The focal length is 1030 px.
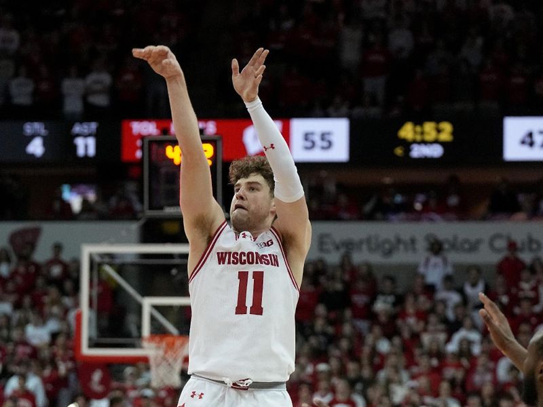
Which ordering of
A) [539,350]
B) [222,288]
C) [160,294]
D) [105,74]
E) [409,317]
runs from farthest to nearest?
[105,74], [409,317], [160,294], [222,288], [539,350]

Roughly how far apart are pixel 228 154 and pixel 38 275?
14.6 ft

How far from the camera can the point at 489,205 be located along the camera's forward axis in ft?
61.9

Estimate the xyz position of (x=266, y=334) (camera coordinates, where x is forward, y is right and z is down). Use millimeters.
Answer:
(4887, -24, 621)

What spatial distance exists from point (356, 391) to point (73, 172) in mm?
10145

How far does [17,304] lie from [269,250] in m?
13.2

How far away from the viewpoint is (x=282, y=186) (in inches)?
197

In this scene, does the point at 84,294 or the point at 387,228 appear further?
the point at 387,228

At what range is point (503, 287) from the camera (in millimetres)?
16594

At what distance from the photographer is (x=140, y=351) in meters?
12.3

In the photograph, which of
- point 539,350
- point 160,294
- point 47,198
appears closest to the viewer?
point 539,350

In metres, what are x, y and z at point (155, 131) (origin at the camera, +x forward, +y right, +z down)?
(16.39, -1.86, -1.14)

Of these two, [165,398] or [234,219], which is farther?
[165,398]

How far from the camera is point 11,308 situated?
1727 cm

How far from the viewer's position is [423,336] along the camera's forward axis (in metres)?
15.4

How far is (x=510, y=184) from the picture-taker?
21266mm

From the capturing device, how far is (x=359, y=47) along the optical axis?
19.1m

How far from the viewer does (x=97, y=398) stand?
14719 millimetres

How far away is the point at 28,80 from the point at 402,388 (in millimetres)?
9311

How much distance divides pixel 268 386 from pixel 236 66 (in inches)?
60.6

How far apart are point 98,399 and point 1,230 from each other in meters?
5.39

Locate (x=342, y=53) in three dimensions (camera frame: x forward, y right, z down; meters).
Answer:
(19.09, 1.32, -2.78)

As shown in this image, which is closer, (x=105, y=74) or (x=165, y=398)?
(x=165, y=398)
